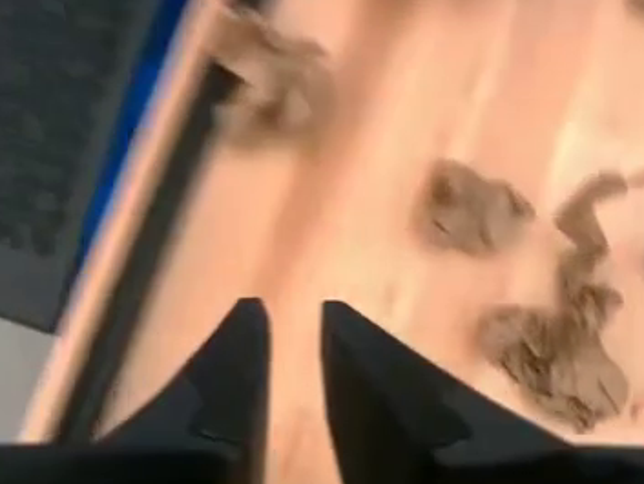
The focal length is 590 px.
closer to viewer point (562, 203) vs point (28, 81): point (562, 203)
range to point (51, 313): 533mm
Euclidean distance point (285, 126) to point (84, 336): 167mm
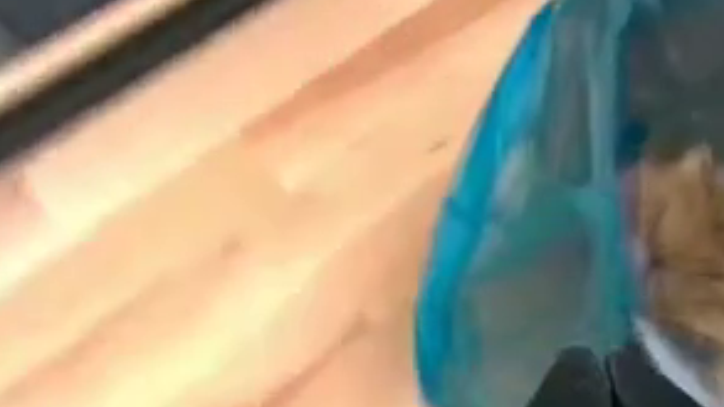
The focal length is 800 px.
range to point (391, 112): 494mm
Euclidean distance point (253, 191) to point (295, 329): 81mm
